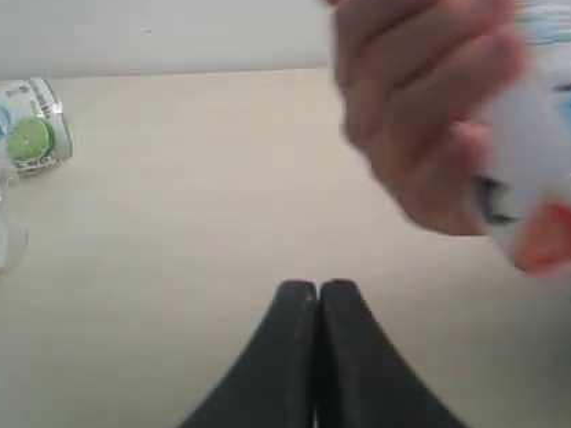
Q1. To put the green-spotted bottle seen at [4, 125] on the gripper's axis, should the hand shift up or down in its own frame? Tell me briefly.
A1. Shift down.

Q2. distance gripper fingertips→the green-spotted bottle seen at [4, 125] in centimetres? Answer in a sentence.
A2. Right now, the green-spotted bottle seen at [4, 125] is 40.5 cm from the gripper tips.

